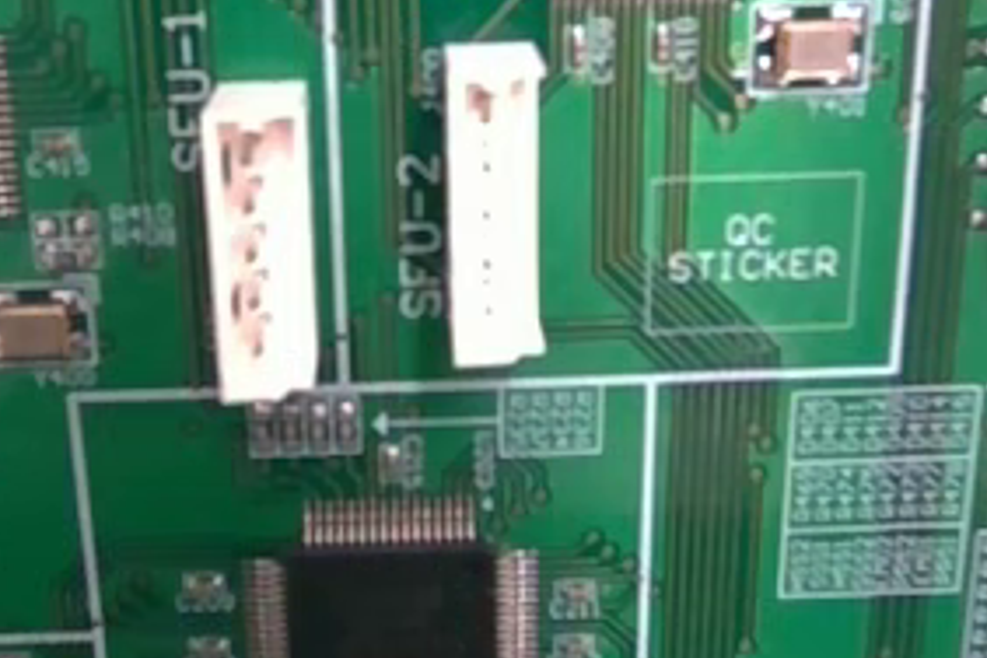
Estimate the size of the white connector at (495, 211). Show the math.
Physical size ≈ 1.3 cm
Opposite edges: (495, 43), (495, 365)
Size in the image = 365 - 43 = 322 px
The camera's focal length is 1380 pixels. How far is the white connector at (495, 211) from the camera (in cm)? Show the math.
Distance = focal length * physical size / size in the image = 1380 * 1.3 / 322 = 5.6 cm
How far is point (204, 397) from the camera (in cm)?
6.2
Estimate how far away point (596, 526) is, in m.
0.06
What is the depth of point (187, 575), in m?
0.07
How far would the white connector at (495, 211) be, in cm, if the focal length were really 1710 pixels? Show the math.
Distance = focal length * physical size / size in the image = 1710 * 1.3 / 322 = 6.9 cm
